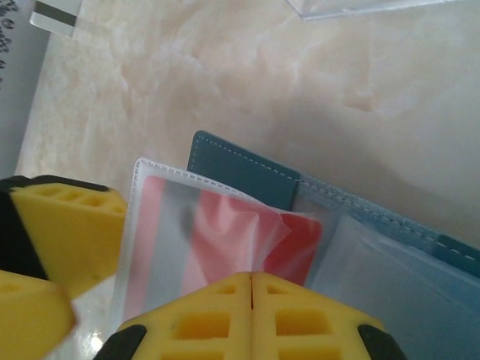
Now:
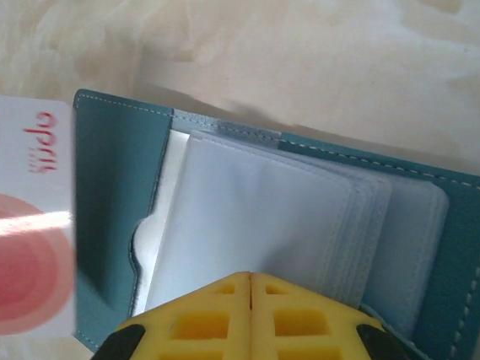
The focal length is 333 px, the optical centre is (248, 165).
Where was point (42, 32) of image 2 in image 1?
[184, 36]
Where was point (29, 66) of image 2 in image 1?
[167, 68]
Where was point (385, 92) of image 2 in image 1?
out of view
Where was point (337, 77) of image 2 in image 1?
out of view
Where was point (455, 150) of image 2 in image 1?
out of view
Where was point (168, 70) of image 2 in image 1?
[333, 113]
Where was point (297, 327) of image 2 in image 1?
on the gripper
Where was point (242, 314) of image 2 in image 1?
on the gripper
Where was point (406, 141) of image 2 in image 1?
out of view
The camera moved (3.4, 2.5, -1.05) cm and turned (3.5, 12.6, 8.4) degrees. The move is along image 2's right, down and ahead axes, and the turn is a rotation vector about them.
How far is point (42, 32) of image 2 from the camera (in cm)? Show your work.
Match in image 1: (184, 36)
Lens distortion: small
Without the rotation = (184, 36) rotated by (-3.5, -12.6, -8.4) degrees = (88, 67)
Parallax in x = 88 - 42 = 46 px
Pixels from centre = 88 - 248 = -160 px
Depth = (focal length · move right - pixels from centre · move ahead) / parallax = (333 · 3.4 - (-160) · (-1.05)) / 46 = (1132.2 - 168) / 46 = 964.2 / 46 = 21.0 cm
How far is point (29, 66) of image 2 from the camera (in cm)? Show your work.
Match in image 1: (167, 68)
Lens distortion: small
Without the rotation = (167, 68) rotated by (-3.5, -12.6, -8.4) degrees = (73, 102)
Parallax in x = 73 - 29 = 44 px
Pixels from centre = 73 - 248 = -175 px
Depth = (focal length · move right - pixels from centre · move ahead) / parallax = (333 · 3.4 - (-175) · (-1.05)) / 44 = (1132.2 - 183.75) / 44 = 948.45 / 44 = 21.6 cm
